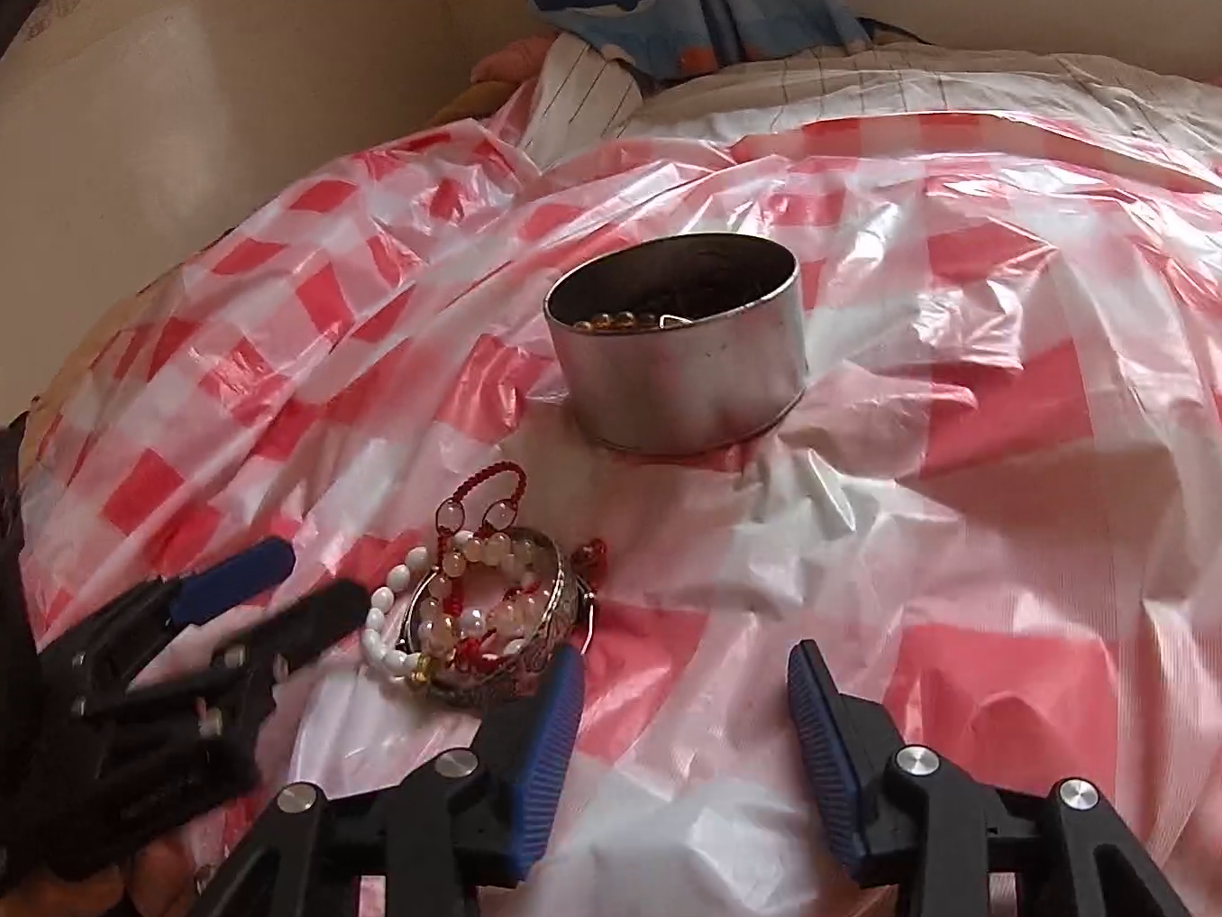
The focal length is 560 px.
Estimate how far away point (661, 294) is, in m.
0.24
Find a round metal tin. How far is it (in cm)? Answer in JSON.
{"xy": [686, 359], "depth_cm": 17.1}
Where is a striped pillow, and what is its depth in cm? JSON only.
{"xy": [587, 89], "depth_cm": 62.5}
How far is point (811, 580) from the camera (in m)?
0.15
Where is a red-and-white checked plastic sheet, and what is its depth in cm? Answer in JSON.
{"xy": [1046, 549], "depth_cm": 12.5}
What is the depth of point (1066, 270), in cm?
17.3
